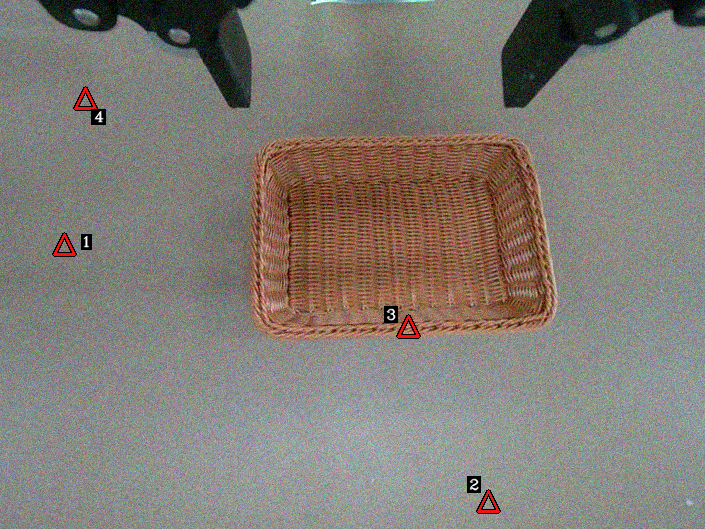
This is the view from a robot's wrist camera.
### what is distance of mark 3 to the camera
46.7cm

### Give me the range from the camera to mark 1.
54.9cm

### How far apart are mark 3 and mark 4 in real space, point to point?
55.0cm

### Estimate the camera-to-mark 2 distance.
47.9cm

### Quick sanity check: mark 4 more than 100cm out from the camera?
no

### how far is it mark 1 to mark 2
60.7cm

